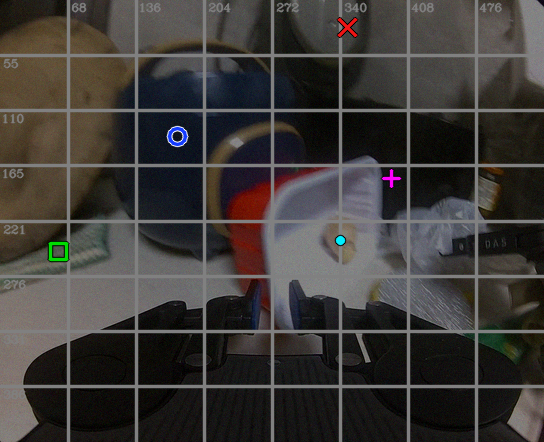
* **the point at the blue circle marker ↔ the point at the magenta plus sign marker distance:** 9.1 inches
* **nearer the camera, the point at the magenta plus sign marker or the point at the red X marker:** the point at the magenta plus sign marker
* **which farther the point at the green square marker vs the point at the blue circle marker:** the point at the green square marker
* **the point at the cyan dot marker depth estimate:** 10.3 inches
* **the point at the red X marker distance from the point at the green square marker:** 24.5 inches
